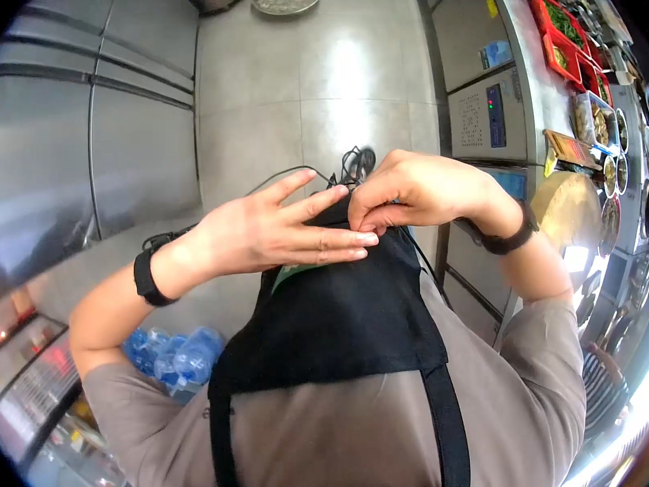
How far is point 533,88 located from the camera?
469 mm

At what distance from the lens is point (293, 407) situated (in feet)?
0.539

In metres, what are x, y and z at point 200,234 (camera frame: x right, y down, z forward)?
(-0.112, -0.009, 0.205)

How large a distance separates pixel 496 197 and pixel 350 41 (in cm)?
154.0

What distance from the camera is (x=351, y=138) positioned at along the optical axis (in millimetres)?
1284

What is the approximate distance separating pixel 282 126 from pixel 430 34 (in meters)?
1.157

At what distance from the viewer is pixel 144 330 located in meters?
1.735

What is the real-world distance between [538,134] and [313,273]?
816mm

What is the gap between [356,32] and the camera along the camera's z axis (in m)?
1.128

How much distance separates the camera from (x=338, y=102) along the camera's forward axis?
1253 mm

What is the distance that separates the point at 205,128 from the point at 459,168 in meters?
1.542

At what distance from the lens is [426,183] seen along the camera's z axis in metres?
0.172

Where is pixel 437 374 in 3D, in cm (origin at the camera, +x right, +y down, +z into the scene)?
(9.2, 10.6, 16.7)

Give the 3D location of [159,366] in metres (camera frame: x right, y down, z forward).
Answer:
(-1.220, 0.914, 1.383)

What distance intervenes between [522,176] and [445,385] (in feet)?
2.829

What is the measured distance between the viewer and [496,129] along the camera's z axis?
2.427 feet

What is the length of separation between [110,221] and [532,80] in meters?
1.477

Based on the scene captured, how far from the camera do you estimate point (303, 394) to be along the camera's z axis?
0.177 metres
